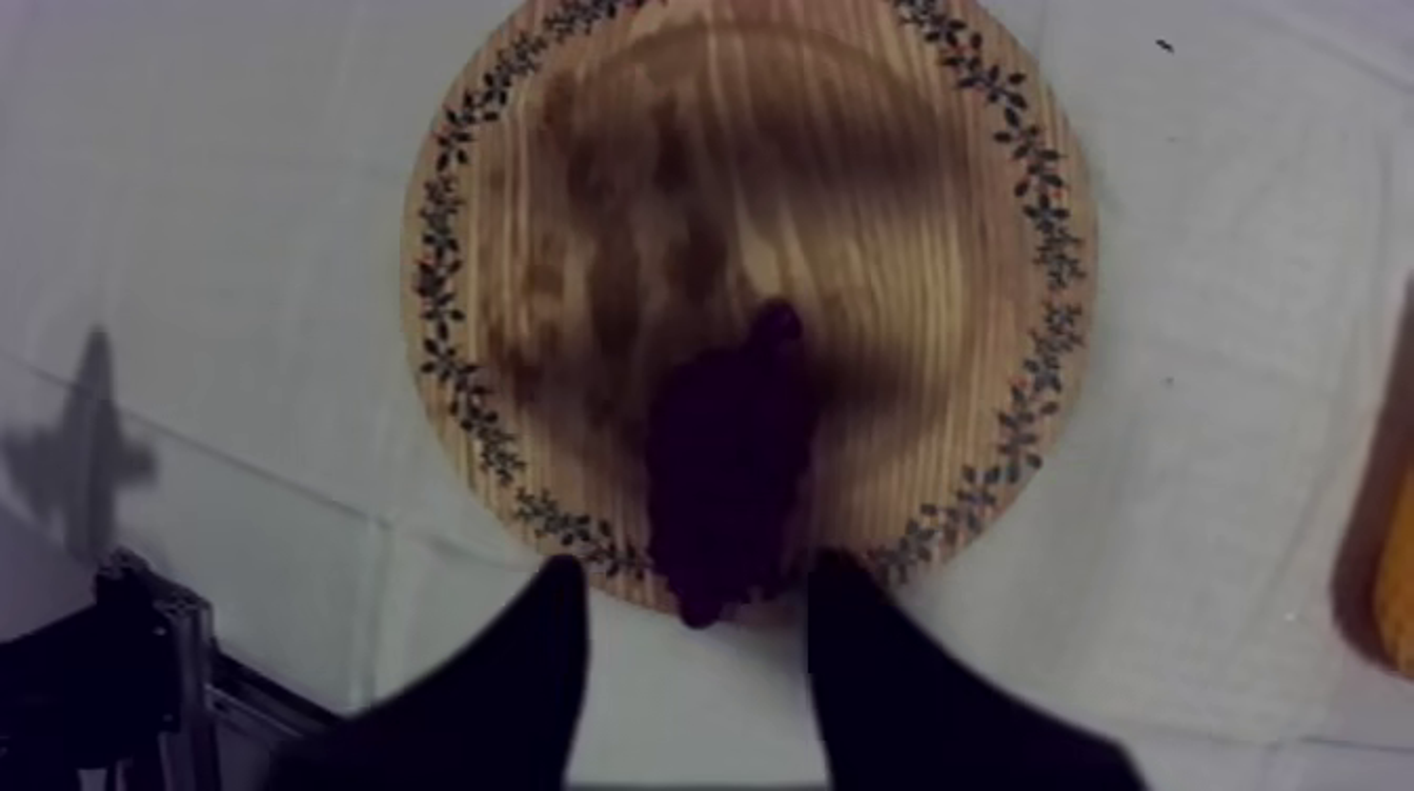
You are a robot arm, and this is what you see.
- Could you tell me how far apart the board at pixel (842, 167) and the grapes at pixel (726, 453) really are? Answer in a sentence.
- They're about 128 millimeters apart.
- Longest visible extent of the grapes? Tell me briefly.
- Around 113 millimeters, longest side.
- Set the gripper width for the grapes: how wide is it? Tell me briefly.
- roughly 64 millimeters
